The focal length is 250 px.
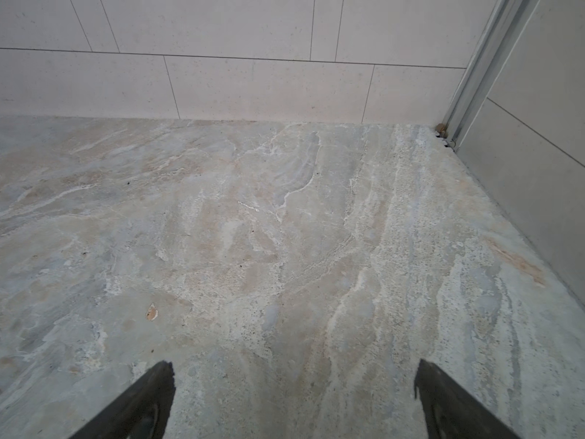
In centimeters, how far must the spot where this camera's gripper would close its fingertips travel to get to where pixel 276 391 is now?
7.1

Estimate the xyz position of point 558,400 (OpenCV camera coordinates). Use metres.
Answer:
(0.170, 0.107, 0.149)

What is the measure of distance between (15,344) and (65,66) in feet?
1.278

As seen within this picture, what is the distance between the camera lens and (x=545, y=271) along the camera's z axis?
0.218 meters

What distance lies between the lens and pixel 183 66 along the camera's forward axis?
38.3cm

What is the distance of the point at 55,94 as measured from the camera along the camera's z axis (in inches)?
15.80

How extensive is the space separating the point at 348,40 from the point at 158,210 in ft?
1.094

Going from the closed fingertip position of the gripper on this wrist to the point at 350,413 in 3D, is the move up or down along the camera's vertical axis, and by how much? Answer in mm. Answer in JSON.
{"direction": "down", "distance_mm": 52}

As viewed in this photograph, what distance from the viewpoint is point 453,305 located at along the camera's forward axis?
0.191m

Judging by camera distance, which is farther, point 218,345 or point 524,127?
point 524,127

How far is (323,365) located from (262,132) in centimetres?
31.0

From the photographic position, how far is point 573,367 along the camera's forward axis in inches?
6.42

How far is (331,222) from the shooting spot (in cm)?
25.0

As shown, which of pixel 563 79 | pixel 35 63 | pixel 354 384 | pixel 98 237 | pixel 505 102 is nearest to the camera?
pixel 354 384

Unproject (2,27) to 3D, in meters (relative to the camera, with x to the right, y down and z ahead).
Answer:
(-0.386, -0.239, 0.349)

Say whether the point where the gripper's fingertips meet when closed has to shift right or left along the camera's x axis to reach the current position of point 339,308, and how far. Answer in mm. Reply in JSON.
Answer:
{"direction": "right", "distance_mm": 37}

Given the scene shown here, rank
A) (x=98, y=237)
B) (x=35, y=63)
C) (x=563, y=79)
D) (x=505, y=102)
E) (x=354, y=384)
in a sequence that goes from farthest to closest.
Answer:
(x=35, y=63)
(x=505, y=102)
(x=563, y=79)
(x=98, y=237)
(x=354, y=384)

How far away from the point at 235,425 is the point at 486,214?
0.986 feet

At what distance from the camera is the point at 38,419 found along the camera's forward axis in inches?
5.20

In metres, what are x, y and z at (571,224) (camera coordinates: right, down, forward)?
(0.296, 0.006, 0.261)

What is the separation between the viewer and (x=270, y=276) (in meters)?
0.203

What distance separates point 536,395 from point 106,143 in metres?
0.489

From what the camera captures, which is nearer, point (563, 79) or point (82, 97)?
point (563, 79)

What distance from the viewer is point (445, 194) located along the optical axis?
0.950 ft

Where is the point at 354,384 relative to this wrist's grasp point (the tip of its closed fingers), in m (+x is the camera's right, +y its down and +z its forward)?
(0.040, 0.042, 0.060)

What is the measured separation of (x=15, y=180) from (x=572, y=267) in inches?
24.08
